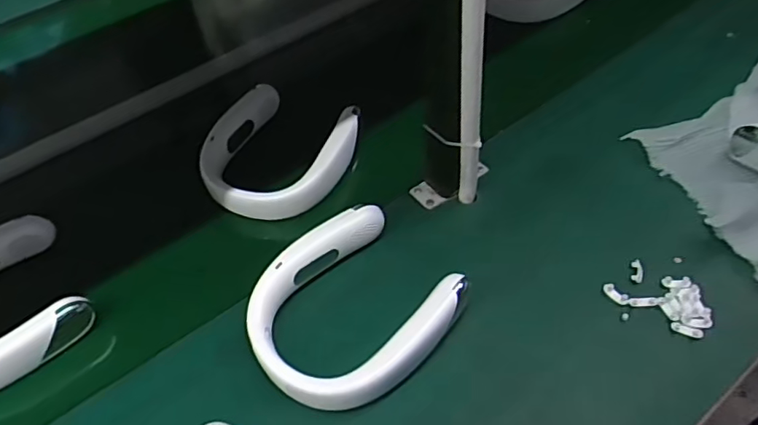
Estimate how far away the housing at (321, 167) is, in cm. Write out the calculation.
Edge pixels: (200, 152), (354, 152)
Physical size ≈ 21.3 cm
Size in pixels = 354 − 200 = 154 px
Focal length ≈ 570 px
Distance from the camera = focal length × physical size / size in pixels = 570 × 21.3 / 154 = 78.8 cm
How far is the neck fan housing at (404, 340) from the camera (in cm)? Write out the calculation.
Edge pixels: (384, 212), (261, 368)
Physical size ≈ 20.9 cm
Size in pixels = √((384 − 261)² + (368 − 212)²) = 199 px
Distance from the camera = focal length × physical size / size in pixels = 570 × 20.9 / 199 = 59.9 cm
